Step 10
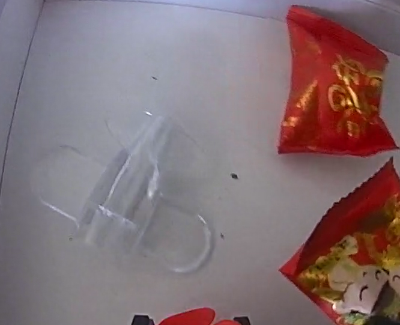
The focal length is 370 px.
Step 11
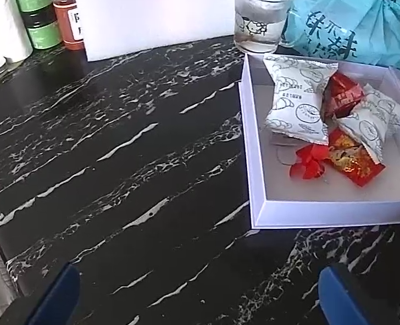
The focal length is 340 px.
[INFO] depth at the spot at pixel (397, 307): 29 cm
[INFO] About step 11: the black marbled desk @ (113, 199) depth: 37 cm
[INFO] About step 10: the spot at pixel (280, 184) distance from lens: 16 cm
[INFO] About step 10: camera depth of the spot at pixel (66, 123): 15 cm
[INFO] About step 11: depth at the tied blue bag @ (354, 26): 37 cm
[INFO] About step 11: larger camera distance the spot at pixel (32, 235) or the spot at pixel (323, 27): the spot at pixel (323, 27)
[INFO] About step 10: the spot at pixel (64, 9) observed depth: 16 cm
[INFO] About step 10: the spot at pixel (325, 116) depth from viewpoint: 14 cm
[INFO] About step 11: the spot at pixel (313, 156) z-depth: 36 cm
